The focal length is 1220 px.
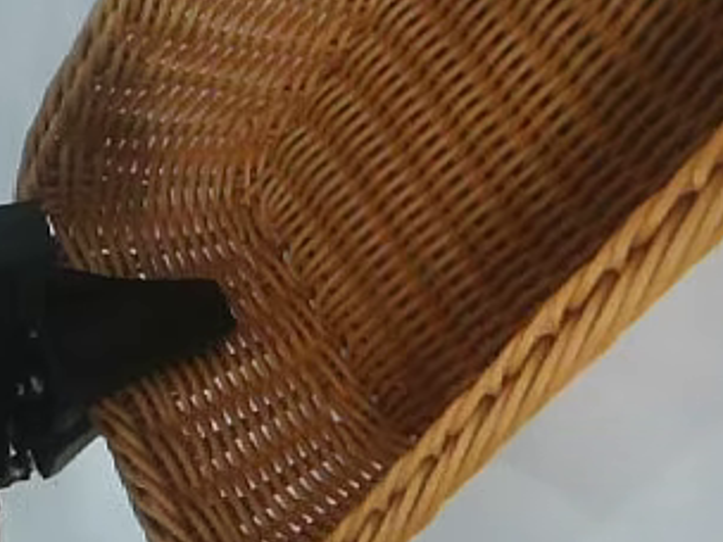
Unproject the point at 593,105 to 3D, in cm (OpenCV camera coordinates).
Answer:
(6.5, -4.6, 33.5)

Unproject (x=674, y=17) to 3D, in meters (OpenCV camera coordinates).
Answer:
(0.083, -0.067, 0.316)

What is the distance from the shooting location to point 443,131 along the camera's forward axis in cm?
37.2

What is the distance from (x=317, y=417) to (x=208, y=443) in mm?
36

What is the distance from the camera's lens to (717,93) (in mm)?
310

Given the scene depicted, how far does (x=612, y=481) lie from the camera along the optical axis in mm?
345

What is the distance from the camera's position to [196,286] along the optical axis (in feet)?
1.278

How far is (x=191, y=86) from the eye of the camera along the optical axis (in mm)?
386

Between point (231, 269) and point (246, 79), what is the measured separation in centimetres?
6.4

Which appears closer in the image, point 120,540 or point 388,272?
point 388,272

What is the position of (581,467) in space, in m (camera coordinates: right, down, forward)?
(0.063, 0.056, 0.351)

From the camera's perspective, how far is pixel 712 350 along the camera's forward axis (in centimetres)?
31.9

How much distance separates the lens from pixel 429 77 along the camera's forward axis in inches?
14.74

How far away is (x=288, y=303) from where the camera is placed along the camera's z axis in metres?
0.411

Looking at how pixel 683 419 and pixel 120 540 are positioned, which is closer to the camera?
pixel 683 419

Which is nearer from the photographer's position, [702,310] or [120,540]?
[702,310]

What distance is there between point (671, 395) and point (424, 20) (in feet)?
0.448

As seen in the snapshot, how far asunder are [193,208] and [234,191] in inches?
0.63

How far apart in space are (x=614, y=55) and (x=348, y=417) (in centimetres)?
14.2

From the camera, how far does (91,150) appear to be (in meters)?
0.384

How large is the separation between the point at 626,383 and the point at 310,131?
14.0cm
